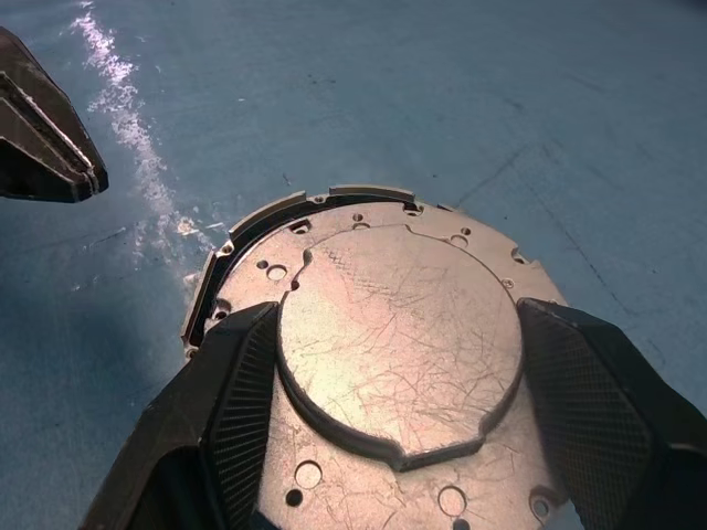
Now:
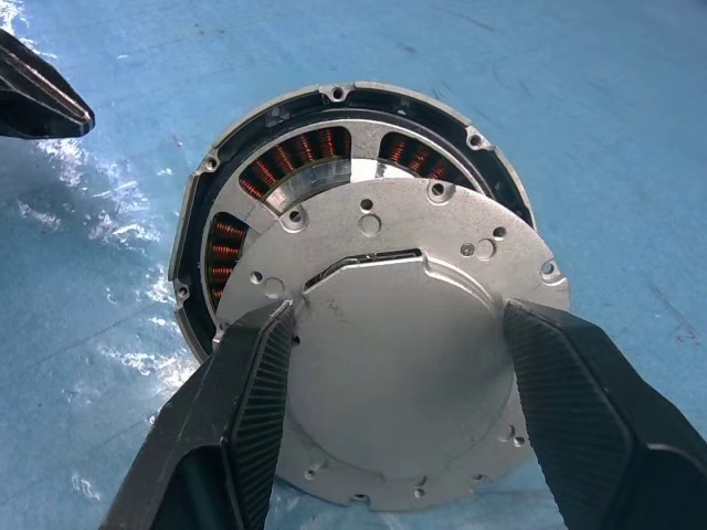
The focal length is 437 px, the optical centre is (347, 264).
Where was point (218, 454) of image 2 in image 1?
on the gripper
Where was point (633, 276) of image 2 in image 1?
out of view
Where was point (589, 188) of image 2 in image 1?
out of view
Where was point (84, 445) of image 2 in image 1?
hidden
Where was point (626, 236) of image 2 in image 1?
out of view
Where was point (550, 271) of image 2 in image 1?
moved
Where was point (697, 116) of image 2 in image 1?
out of view
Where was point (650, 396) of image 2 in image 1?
on the gripper
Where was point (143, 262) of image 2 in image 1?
hidden
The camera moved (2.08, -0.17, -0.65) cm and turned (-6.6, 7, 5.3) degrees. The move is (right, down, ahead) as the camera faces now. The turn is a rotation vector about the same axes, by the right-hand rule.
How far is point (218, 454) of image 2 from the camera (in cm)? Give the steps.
In image 1: it moves with the camera, so can't triangulate
Depth by eye: about 5.8 cm
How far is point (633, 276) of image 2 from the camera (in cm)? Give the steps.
In image 1: out of view, so can't triangulate
Depth by eye: about 18.5 cm
